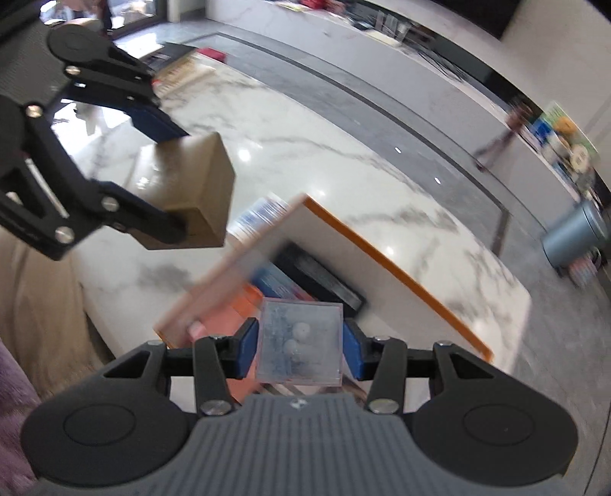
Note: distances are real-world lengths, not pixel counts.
The vector from the spot at [489, 82] to the spot at [477, 322] has a length of 165.4 cm.
The Euclidean distance from the spot at [85, 318] to the spot at [439, 116] measures 176.9 cm.
Between the spot at [489, 82] and the spot at [85, 318], the one closer to the camera is the spot at [85, 318].
In this image, the depth of the spot at [439, 116] is roughly 136.7 cm.
The estimated depth of the spot at [219, 342] from the camera is 10.4 cm.
